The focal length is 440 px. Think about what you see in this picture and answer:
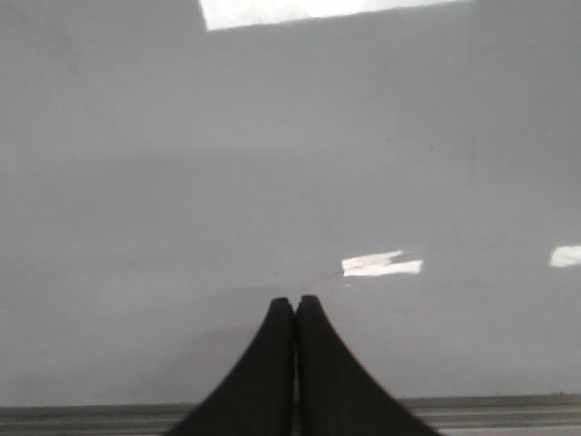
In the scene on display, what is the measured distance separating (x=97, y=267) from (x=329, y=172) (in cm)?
8.6

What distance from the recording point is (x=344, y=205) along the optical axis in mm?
151

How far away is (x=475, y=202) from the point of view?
0.490ft

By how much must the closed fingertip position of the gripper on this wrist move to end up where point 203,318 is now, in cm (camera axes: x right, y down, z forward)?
(-3.1, 0.5, 3.4)

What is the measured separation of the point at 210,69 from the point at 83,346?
104 mm

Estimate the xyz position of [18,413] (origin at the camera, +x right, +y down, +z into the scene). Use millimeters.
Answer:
(-92, 68, 148)

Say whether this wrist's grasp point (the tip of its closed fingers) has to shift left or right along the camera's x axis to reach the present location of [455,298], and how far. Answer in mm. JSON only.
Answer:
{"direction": "right", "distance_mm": 53}

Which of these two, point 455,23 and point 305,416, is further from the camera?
point 455,23

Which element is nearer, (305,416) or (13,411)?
(305,416)

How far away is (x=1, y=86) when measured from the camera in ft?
0.513

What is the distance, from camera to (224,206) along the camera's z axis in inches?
5.99

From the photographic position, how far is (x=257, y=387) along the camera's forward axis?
74 mm

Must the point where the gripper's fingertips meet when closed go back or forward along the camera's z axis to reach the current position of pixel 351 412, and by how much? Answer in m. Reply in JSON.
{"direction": "back", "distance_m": 0.051}

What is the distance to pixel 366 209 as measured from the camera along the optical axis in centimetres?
15.1

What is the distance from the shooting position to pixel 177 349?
0.495 feet

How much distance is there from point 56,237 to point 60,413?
5.8 centimetres

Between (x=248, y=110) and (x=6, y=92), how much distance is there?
0.278 ft

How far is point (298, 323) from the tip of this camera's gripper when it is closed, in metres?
0.021

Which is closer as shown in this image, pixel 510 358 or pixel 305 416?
pixel 305 416

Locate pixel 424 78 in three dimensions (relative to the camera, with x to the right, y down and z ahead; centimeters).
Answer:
(4.4, -4.4, 15.2)

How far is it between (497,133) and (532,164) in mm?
15

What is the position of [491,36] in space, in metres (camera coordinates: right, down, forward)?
(0.067, -0.058, 0.152)

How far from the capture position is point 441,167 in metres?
0.150

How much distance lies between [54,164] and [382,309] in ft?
0.402

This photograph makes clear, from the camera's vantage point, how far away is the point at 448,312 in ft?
0.487
